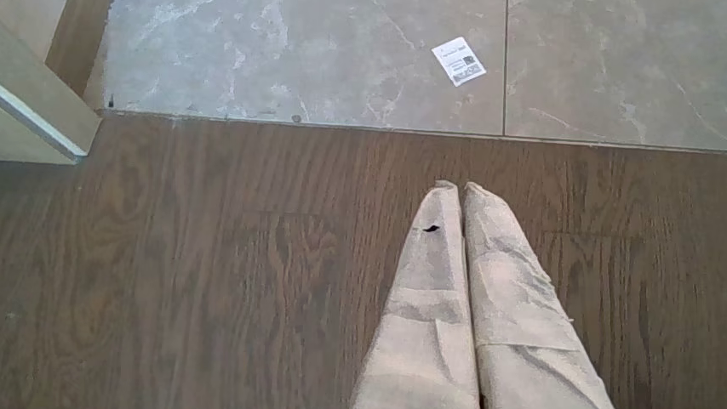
Q: 15 inches: is the surface at (x=689, y=7) farther than that from the camera?
A: Yes.
Q: Camera-to-surface at (x=719, y=116) range? (Unit: inches)
A: 29.0
Q: how far away is the surface at (x=653, y=213) from the camera in this shot
(Unit: inches)
A: 27.3
Q: is the surface at (x=557, y=56) further away than 48 inches from cam
A: No.
Q: From this vantage point, how far off is the surface at (x=609, y=214)? (Unit: inches)
A: 27.6
Q: Estimate how far from the lens the surface at (x=356, y=264) is. (Unit: inches)
A: 27.7
Q: If you stretched a string from the surface at (x=356, y=264) straight to the surface at (x=689, y=7), how long would it be? (Unit: inches)
A: 24.9
Q: Is it more than 60 inches from the camera to the surface at (x=407, y=105)?
A: No.
